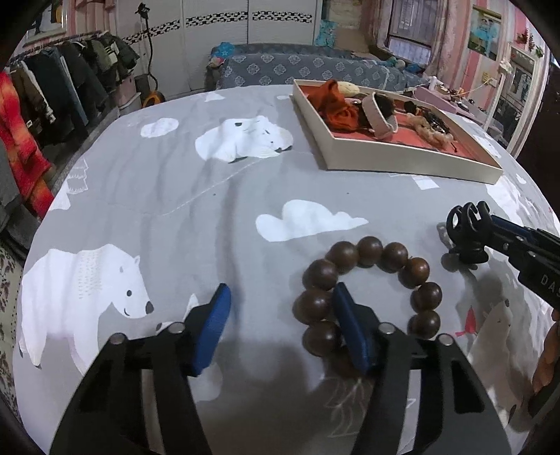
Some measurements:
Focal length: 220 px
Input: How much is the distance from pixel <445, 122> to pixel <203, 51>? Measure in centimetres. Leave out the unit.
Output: 331.4
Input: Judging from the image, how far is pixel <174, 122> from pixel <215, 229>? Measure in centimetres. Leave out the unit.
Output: 21.2
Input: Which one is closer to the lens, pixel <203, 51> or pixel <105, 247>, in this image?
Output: pixel <105, 247>
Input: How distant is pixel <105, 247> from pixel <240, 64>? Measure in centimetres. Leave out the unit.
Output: 140.3
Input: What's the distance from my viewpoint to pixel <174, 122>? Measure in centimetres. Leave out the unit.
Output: 25.4
